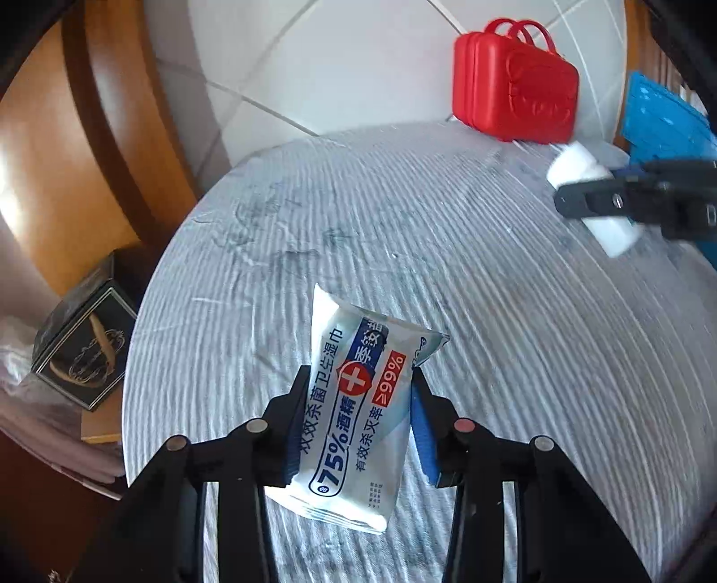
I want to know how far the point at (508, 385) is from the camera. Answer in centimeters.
16.7 cm

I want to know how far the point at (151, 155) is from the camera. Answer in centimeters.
31.4 cm

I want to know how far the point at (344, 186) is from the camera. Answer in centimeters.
34.2 cm

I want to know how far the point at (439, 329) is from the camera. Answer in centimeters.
20.0 cm

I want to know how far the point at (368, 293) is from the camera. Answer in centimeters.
22.6 cm

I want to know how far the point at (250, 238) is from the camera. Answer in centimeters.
28.9 cm

